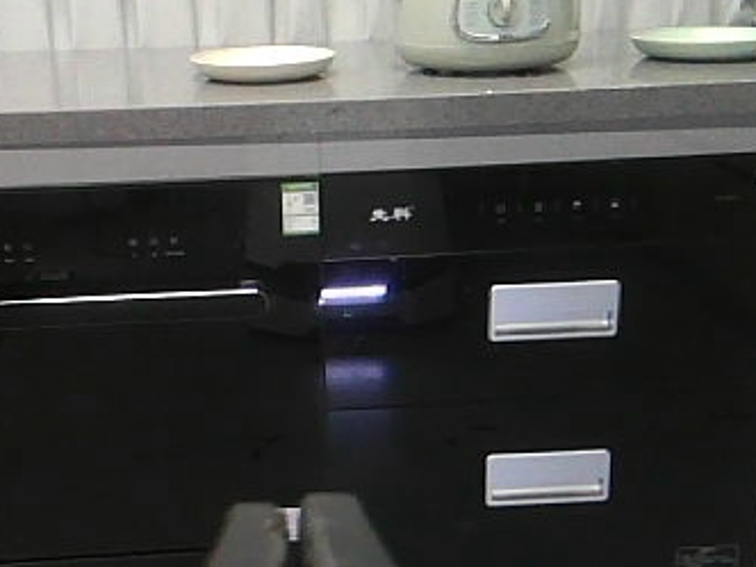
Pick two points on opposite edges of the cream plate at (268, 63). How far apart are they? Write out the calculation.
Actual size: about 17.7 cm
Edges: (192, 63), (329, 63)
Size in pixels = 329 - 192 = 137 px
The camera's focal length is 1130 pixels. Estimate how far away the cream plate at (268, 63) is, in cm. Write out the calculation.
Depth = focal length * actual size / size in pixels = 1130 * 17.7 / 137 = 146.0 cm
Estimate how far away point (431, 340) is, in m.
1.437
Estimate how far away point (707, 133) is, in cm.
136.5
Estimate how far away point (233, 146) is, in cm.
134.0
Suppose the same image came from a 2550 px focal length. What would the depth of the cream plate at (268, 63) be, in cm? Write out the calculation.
Depth = focal length * actual size / size in pixels = 2550 * 17.7 / 137 = 329.5 cm
